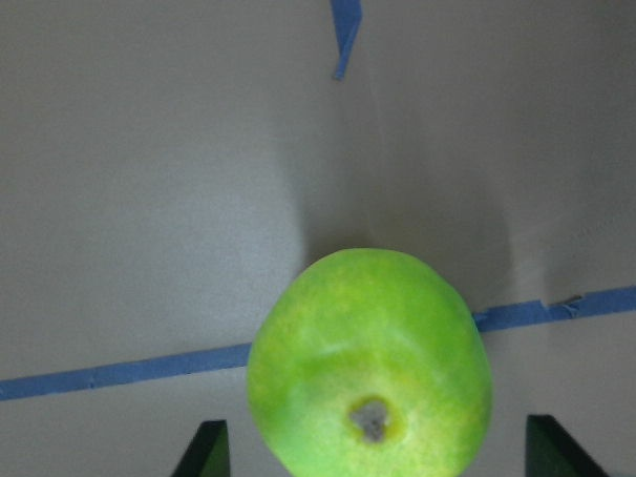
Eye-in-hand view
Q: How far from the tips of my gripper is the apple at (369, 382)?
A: Approximately 1.5 inches.
